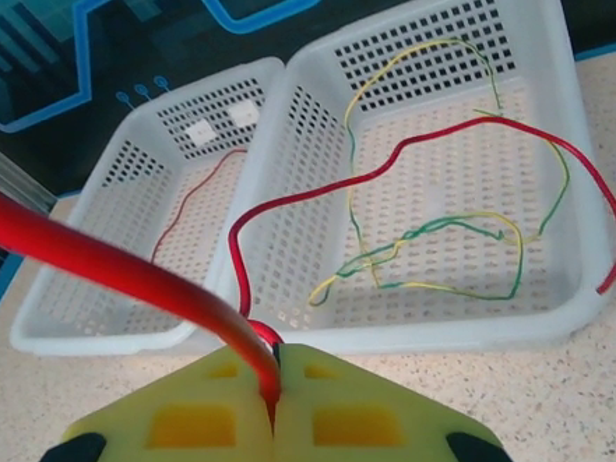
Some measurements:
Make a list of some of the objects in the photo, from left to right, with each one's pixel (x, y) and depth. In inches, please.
1. white plastic basket: [166, 145], 29.4 in
2. yellow-green wire: [319, 295], 18.9 in

